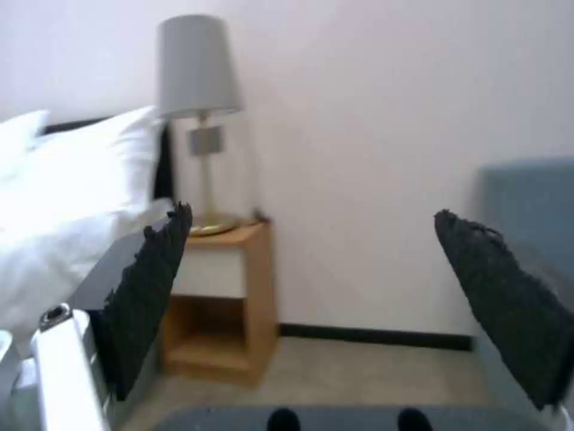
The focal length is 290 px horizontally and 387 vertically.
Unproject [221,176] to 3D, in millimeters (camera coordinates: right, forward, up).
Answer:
(-316, 1384, 144)

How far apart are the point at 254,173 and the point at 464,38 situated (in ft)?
2.990

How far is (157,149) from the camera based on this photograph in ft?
4.413

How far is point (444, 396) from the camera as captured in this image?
991mm

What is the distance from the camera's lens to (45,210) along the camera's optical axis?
0.849 metres

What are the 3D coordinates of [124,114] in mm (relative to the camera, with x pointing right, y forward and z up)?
(-757, 1340, 355)

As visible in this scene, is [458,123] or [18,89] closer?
[458,123]

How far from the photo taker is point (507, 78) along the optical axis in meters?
1.029

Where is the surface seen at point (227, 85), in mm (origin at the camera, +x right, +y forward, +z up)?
(-221, 1063, 359)

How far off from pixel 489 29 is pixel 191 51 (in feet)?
3.444

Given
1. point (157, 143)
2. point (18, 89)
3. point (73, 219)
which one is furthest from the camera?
point (18, 89)

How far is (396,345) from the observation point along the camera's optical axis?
1252 millimetres

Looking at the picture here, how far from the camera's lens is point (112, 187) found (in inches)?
45.38

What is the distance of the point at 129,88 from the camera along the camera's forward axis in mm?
1424

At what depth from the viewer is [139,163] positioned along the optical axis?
1245mm

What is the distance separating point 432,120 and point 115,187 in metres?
1.260

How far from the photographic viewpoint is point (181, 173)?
4.681 feet

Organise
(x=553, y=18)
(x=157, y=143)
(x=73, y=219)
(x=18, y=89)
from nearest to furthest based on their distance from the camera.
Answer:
1. (x=73, y=219)
2. (x=553, y=18)
3. (x=157, y=143)
4. (x=18, y=89)

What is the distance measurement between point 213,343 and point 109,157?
2.386 ft

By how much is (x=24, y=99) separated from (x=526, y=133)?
94.90 inches

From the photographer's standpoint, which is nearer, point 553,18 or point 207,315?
point 553,18

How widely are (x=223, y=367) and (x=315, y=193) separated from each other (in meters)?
0.647

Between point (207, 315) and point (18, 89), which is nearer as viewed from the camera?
point (207, 315)
